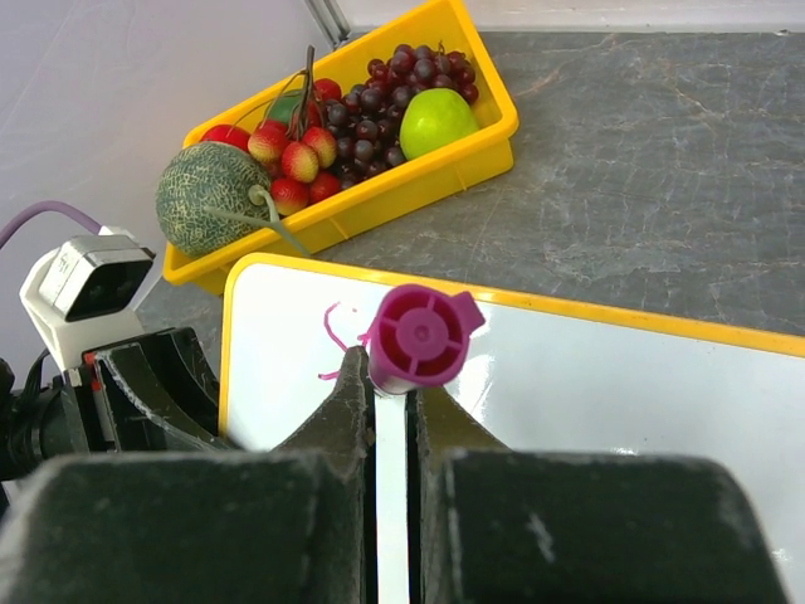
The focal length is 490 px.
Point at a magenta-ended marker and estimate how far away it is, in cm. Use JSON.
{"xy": [420, 330], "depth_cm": 7.8}
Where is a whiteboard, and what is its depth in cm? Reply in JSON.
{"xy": [555, 383], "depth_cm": 17.9}
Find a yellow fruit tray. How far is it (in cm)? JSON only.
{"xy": [482, 156], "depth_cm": 43.0}
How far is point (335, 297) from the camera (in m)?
0.228
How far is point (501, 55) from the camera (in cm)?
54.7
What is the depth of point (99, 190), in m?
0.594
